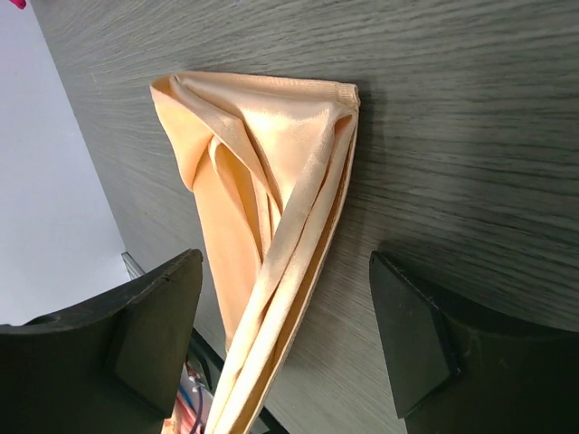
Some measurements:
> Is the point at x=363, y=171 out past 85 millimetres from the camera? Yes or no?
Yes.
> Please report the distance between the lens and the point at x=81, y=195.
Approximately 702 millimetres.
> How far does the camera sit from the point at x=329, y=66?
Approximately 132 millimetres.
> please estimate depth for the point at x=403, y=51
Approximately 108 millimetres.
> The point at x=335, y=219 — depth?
Approximately 139 millimetres.
